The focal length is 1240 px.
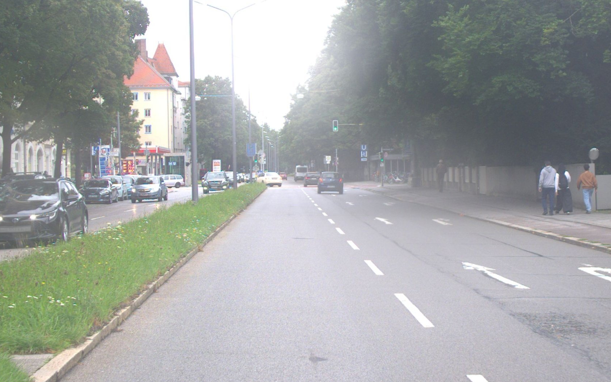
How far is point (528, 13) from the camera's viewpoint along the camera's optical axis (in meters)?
41.5

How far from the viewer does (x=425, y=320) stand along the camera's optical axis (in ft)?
41.9

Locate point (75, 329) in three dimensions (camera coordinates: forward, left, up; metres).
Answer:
(10.15, 1.88, -1.13)

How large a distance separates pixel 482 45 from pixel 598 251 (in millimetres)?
17917

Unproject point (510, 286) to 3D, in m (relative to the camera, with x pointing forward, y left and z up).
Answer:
(16.40, -2.71, -1.25)

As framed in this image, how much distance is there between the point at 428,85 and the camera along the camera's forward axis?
58.3 metres

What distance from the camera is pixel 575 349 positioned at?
35.2 feet

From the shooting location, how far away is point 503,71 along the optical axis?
46.6m

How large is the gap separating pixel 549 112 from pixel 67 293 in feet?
147

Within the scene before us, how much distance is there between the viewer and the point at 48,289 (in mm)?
11094

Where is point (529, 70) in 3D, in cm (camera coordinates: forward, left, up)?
(4206, -758, 404)

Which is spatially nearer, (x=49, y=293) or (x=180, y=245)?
(x=49, y=293)

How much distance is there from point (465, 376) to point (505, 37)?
3325cm

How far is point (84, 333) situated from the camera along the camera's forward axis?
10.1 meters

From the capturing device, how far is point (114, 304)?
38.3 ft

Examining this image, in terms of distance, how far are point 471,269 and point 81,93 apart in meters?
40.9

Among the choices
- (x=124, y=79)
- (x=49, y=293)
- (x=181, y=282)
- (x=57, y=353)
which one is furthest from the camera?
(x=124, y=79)

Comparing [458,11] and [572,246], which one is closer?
[572,246]

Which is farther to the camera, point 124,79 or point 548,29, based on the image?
point 124,79

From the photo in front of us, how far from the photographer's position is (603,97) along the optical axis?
4160 cm

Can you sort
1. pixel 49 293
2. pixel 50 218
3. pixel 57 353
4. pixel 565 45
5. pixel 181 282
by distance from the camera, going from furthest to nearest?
1. pixel 565 45
2. pixel 50 218
3. pixel 181 282
4. pixel 49 293
5. pixel 57 353

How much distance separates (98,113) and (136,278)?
54.5 meters

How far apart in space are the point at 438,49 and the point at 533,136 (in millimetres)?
9502
